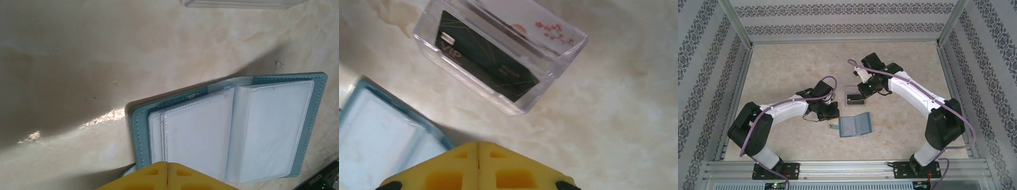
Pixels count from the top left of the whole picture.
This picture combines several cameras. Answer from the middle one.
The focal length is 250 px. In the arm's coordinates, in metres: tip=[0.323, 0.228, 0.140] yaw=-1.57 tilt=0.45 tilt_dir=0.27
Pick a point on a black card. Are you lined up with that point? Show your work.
Black card: pixel (487, 59)
Going straight down, the gripper lands at: (497, 99)
Gap right in the picture ≈ -0.005 m
Gap up in the picture ≈ 0.036 m
Picture right, in the arm's axes = (cos(yaw), sin(yaw)) = (cos(-1.57), sin(-1.57)) = (0.001, -1.000)
Picture up, in the arm's axes = (-sin(yaw), cos(yaw)) = (1.000, 0.001)
Move = gap right · picture right + gap up · picture up = -0.005 · (0.001, -1.000) + 0.036 · (1.000, 0.001) = (0.036, 0.005) m
Goal = tip + move = (0.323, 0.228) + (0.036, 0.005) = (0.359, 0.233) m
Length of the move = √(0.036² + 0.005²) = 0.036 m
Lined up (within 0.02 m)? 0.036 ≥ 0.02, so no
